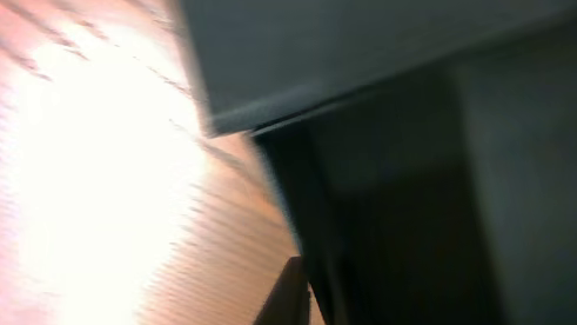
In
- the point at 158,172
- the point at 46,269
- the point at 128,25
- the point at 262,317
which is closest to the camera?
the point at 262,317

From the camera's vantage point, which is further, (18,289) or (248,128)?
(18,289)

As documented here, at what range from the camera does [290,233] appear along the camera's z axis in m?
0.18

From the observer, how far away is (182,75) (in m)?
0.15

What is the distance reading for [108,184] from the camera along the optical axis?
17.3cm

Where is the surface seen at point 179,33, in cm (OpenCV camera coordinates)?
(-4.1, -4.8, 14.3)

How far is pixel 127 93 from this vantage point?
15.5 centimetres

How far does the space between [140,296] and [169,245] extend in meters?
0.04

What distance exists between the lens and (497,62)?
0.14 m

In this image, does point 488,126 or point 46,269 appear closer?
point 488,126

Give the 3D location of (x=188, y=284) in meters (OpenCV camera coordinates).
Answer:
(-0.048, 0.059, 0.194)

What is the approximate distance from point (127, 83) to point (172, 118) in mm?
21

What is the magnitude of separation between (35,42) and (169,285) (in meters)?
0.12

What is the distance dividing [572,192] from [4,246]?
26.2 cm

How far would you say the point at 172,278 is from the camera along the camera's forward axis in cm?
19.3

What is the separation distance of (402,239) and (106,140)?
0.14 m

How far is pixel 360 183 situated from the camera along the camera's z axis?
0.16 metres

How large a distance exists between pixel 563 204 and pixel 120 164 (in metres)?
0.19

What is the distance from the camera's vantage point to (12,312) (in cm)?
21.0

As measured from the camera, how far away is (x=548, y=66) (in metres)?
0.14

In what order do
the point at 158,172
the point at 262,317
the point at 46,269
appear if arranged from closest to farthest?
the point at 262,317
the point at 158,172
the point at 46,269

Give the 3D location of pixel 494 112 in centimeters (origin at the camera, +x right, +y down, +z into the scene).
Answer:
(8.3, -2.0, 14.7)

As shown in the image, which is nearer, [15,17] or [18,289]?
[15,17]
